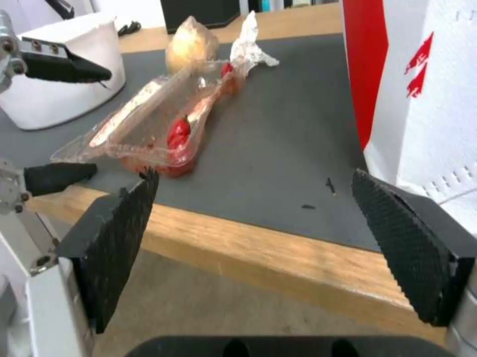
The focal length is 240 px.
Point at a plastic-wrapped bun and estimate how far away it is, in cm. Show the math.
Pixel: (194, 42)
Opposite edges: (166, 49), (213, 34)
Span in the image = √((213 − 166)² + (49 − 34)²) = 49 px
True span ≈ 8.6 cm
Distance = focal length × true span / span in the image = 240 × 8.6 / 49 = 42.1 cm
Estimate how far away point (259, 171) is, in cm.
23.2
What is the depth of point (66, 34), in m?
0.489
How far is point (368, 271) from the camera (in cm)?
15.4
